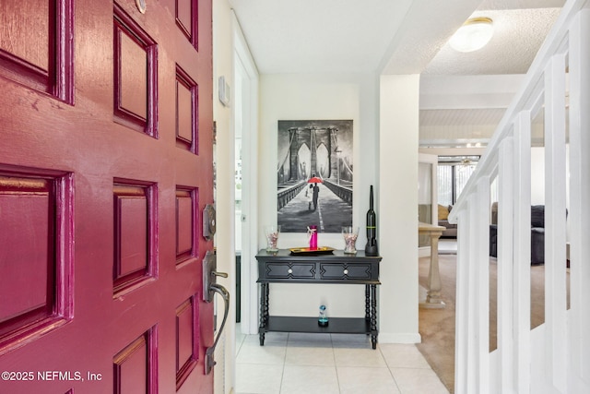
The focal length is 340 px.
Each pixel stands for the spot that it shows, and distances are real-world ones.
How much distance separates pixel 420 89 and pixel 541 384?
4319 mm

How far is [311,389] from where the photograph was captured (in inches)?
84.7

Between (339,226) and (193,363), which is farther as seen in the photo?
(339,226)

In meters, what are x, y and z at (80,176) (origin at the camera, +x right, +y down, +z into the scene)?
(-0.31, -0.03, 0.49)

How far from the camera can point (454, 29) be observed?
207 cm

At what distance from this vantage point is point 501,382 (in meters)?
1.33

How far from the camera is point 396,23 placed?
2.22m

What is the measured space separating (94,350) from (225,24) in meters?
1.86

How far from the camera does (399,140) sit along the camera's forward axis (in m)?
2.86

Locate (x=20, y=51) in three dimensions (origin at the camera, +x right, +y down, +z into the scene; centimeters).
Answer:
(-32, -17, 40)

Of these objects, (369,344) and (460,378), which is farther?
(369,344)

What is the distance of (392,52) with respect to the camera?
246 centimetres

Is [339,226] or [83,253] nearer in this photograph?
[83,253]

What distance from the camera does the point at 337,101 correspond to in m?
3.10

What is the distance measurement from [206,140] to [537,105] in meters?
1.09

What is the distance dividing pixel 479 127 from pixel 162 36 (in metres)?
5.74

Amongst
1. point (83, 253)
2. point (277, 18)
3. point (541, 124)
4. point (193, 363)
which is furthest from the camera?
point (541, 124)

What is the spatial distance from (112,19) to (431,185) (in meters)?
6.34

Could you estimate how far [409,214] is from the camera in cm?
287

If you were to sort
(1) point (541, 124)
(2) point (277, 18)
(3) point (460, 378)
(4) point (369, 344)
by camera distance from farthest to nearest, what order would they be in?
(1) point (541, 124), (4) point (369, 344), (2) point (277, 18), (3) point (460, 378)

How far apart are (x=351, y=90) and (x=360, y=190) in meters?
0.91

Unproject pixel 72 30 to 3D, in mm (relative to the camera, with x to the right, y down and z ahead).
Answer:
(-312, -232, 479)

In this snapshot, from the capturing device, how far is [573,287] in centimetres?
93
